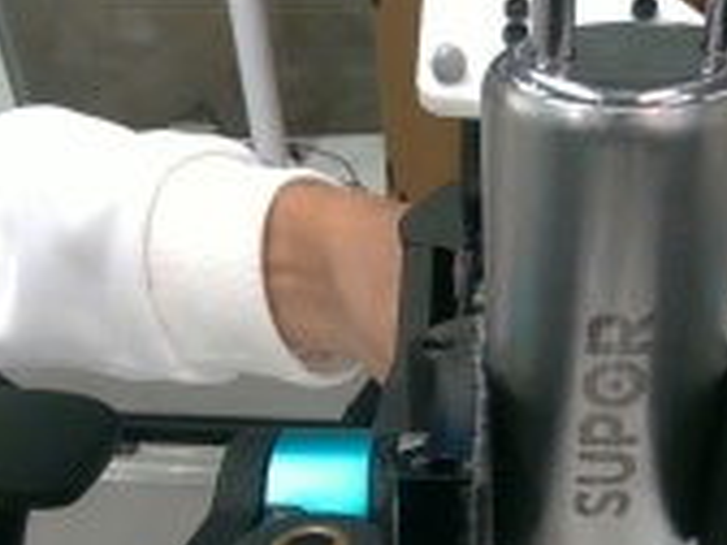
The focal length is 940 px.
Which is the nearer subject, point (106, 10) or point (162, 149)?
point (162, 149)

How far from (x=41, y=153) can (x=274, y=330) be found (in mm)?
117

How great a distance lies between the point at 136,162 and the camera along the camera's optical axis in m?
0.36

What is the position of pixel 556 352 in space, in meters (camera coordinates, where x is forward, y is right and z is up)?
(0.084, 0.018, -0.007)

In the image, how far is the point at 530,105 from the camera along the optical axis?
7.7cm

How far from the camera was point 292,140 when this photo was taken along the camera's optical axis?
2615mm

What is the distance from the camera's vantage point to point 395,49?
1635mm

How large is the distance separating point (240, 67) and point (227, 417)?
3.770 ft

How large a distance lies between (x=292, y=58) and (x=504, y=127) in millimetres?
2500

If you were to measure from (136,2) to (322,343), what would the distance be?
2.32m

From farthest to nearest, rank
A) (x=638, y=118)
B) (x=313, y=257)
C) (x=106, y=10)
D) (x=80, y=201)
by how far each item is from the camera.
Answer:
(x=106, y=10) > (x=80, y=201) > (x=313, y=257) > (x=638, y=118)

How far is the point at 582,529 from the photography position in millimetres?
91

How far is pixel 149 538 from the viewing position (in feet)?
5.06

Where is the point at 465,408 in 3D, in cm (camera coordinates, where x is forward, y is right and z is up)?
(8.6, 1.0, -1.3)

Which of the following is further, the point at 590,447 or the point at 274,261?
the point at 274,261

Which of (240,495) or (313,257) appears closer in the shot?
(240,495)

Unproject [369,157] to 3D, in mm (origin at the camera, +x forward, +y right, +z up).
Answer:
(2550, 28, 299)

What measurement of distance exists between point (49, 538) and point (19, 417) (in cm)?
111.7

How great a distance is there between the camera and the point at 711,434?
8.9 centimetres

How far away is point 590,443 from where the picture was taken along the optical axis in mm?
86

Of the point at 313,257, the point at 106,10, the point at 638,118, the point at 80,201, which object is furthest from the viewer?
the point at 106,10

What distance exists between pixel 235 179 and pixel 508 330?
0.27 metres

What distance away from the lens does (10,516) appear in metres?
0.55
